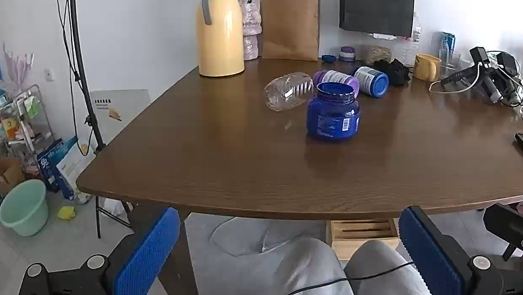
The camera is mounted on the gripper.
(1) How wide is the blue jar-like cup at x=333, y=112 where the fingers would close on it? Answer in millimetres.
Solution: 85 millimetres
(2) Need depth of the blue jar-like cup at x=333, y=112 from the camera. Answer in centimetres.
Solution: 39.5 centimetres
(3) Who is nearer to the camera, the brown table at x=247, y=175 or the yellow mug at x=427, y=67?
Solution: the brown table
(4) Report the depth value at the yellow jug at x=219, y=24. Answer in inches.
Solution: 25.7 inches
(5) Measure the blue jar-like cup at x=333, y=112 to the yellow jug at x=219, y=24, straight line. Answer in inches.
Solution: 17.6 inches
